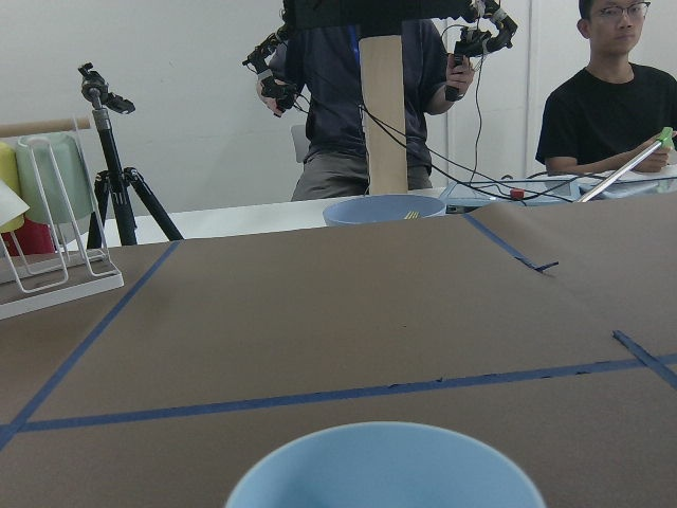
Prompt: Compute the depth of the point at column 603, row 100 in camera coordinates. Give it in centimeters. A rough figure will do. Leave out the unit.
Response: 161

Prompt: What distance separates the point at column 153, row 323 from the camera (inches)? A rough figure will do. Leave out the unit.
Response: 17

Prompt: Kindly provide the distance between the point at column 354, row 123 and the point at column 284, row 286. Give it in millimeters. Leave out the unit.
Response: 1150

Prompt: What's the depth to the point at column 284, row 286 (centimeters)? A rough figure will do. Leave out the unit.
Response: 49

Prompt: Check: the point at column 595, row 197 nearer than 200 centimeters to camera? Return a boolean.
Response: True

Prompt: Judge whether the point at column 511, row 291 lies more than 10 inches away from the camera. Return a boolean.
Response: True

